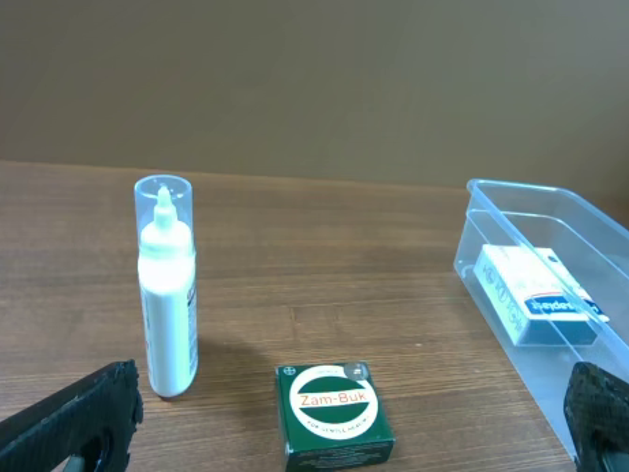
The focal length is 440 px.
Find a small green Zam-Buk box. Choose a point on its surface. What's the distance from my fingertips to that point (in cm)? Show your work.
Where the fingertips would meet: pixel (352, 384), depth ≈ 9.5 cm
Small green Zam-Buk box: pixel (337, 437), depth ≈ 25.6 cm
Forward = object depth - fingertip depth = 25.6 - 9.5 = 16.1 cm
Right of the fingertips ≈ -1.0 cm
Down from the fingertips ≈ 8.8 cm
Total distance = √(forward² + right² + down²) = √(16.1² + (-1.0)² + 8.8²) = 18.4 cm
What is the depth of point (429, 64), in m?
0.582
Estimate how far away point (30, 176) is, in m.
0.496
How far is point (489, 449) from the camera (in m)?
0.296
